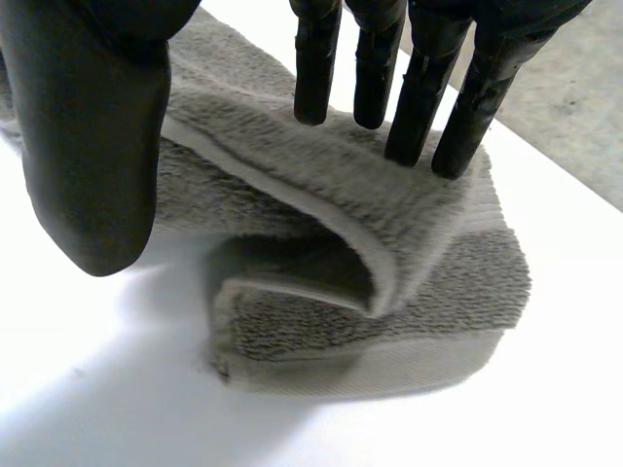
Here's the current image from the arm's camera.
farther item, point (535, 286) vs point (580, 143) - Point (580, 143).
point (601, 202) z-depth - 552 mm.
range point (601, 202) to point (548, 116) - 149 mm.
